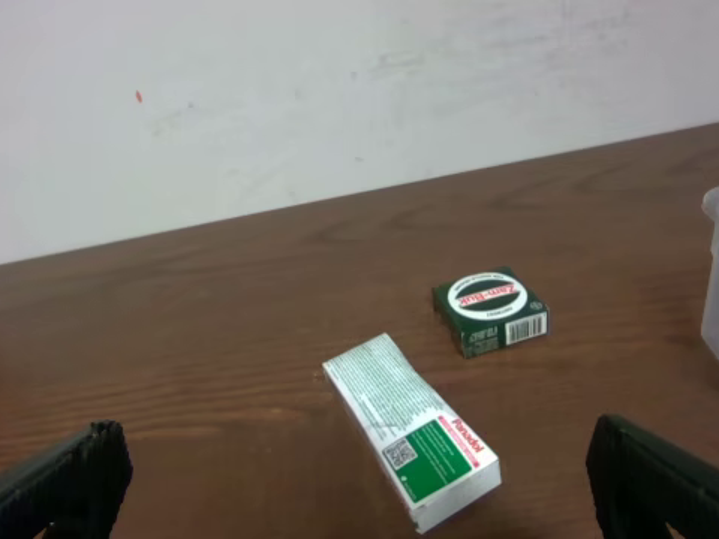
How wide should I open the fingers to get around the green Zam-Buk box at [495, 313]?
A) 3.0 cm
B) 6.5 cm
B)
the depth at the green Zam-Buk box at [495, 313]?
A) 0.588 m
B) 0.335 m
B)
